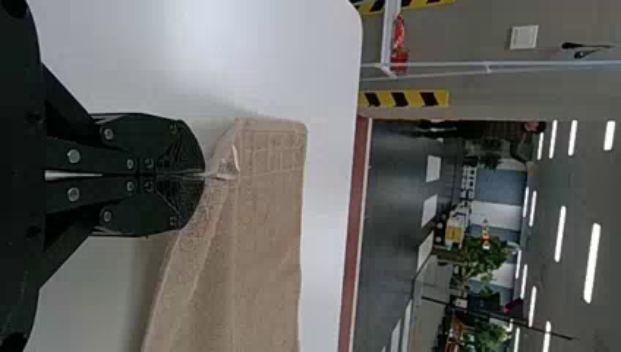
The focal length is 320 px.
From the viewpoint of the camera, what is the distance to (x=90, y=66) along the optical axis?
23.1cm

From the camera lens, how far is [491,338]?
35.932 ft

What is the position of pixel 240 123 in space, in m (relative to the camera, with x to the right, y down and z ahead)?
(-0.076, -0.055, 0.347)

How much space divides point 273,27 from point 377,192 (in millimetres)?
3359

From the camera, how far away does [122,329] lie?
273mm

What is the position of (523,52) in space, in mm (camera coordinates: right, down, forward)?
(1184, -681, 1746)

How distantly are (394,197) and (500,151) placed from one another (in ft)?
35.70

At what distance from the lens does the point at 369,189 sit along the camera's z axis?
3.39 meters

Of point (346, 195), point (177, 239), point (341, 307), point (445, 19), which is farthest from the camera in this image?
point (341, 307)

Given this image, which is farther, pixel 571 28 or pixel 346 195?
pixel 571 28

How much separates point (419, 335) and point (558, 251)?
3589 millimetres

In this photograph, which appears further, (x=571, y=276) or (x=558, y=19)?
(x=571, y=276)

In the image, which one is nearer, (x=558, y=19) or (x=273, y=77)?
(x=273, y=77)

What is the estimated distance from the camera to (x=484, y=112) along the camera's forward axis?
2.14m

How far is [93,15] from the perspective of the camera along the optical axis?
0.23 meters

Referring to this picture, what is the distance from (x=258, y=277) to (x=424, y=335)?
352.24 inches

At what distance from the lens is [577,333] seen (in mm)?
5235

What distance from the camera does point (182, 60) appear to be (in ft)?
0.97

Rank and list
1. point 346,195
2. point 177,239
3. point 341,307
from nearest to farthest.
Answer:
point 177,239
point 346,195
point 341,307

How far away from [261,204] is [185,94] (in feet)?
0.53

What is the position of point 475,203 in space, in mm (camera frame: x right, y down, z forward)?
(7142, 1235, 13702)

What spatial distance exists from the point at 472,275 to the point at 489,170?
7072 mm

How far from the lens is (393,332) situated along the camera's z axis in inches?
198.51
